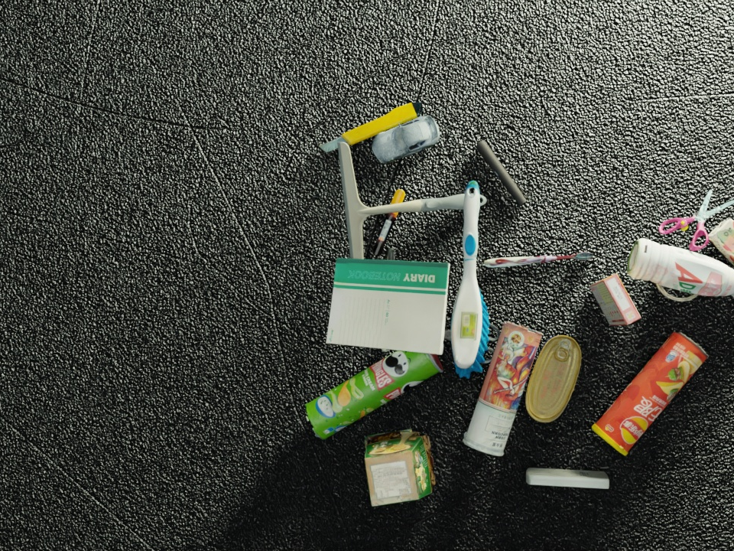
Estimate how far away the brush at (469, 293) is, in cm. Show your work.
Edge pixels: (470, 181), (469, 377)
Actual span parallel to the image plane ≈ 32.6 cm
Span in the image = √((470 - 469)² + (377 - 181)²) = 196 px
Focal length ≈ 700 px
Distance = focal length × actual span / span in the image = 700 × 32.6 / 196 = 116.4 cm
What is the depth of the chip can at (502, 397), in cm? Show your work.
Edge pixels: (523, 326), (480, 451)
Actual span parallel to the image plane ≈ 22.0 cm
Span in the image = √((523 - 480)² + (451 - 326)²) = 132 px
Distance = focal length × actual span / span in the image = 700 × 22.0 / 132 = 116.7 cm
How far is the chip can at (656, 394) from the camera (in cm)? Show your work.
Edge pixels: (693, 340), (607, 443)
Actual span parallel to the image plane ≈ 22.0 cm
Span in the image = √((693 - 607)² + (443 - 340)²) = 134 px
Distance = focal length × actual span / span in the image = 700 × 22.0 / 134 = 114.9 cm
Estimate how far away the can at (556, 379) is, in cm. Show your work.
Edge pixels: (567, 335), (539, 422)
Actual span parallel to the image plane ≈ 15.2 cm
Span in the image = √((567 - 539)² + (422 - 335)²) = 91 px
Distance = focal length × actual span / span in the image = 700 × 15.2 / 91 = 116.9 cm
